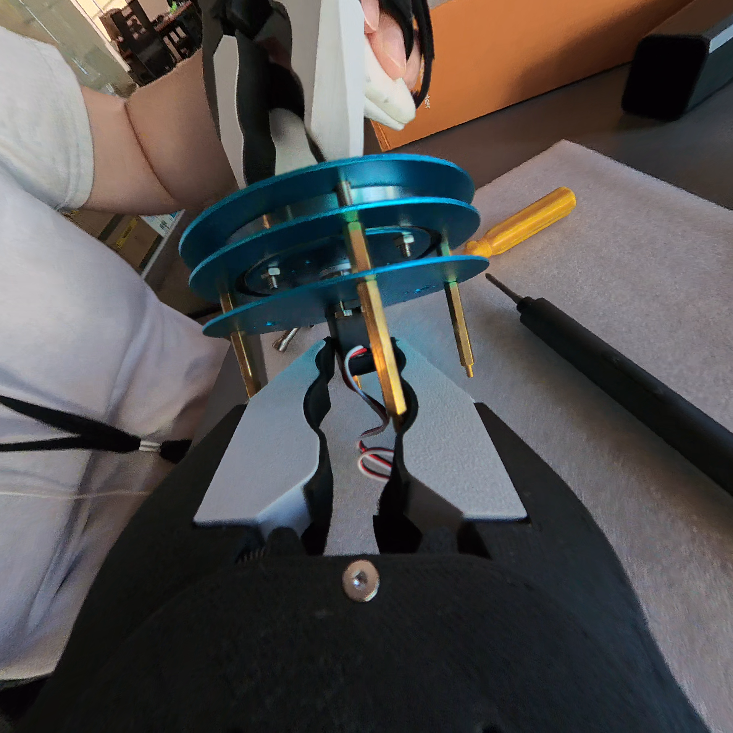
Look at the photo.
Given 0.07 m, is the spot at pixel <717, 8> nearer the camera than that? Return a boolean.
False
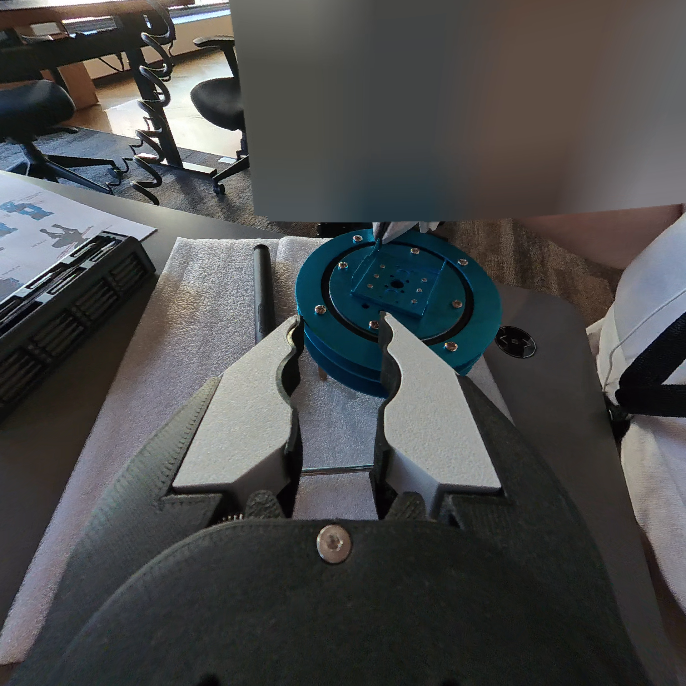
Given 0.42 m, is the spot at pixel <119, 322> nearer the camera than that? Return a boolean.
True
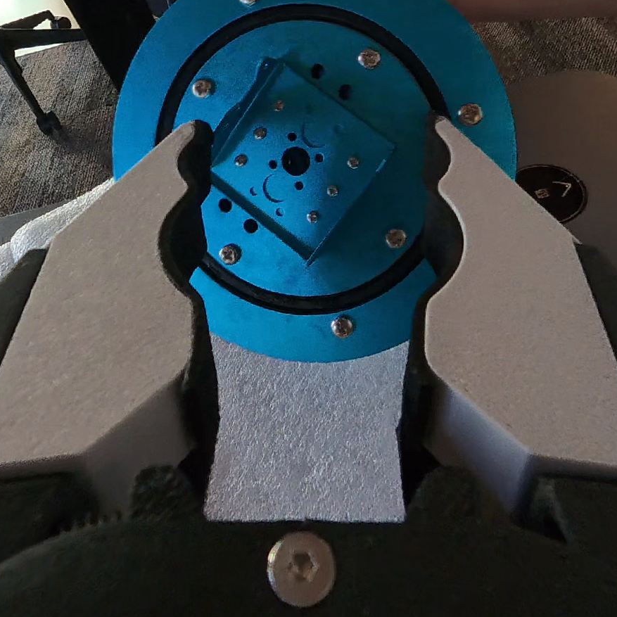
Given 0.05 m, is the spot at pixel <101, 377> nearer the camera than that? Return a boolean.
False
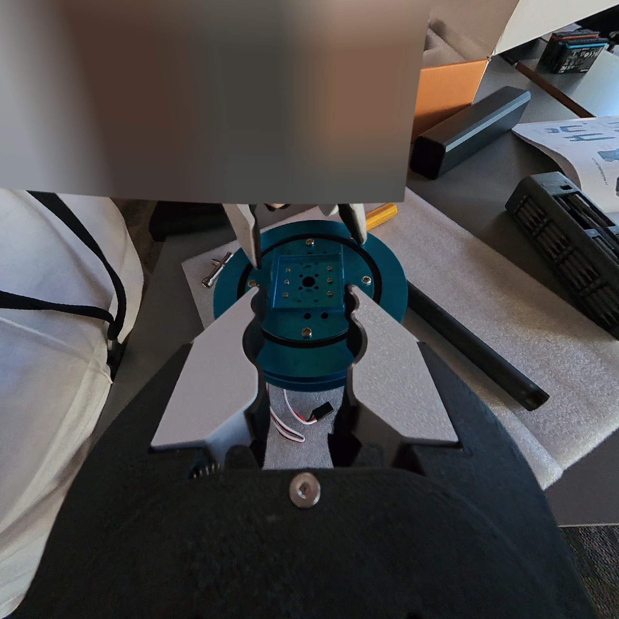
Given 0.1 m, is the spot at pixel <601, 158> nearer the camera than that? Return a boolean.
False
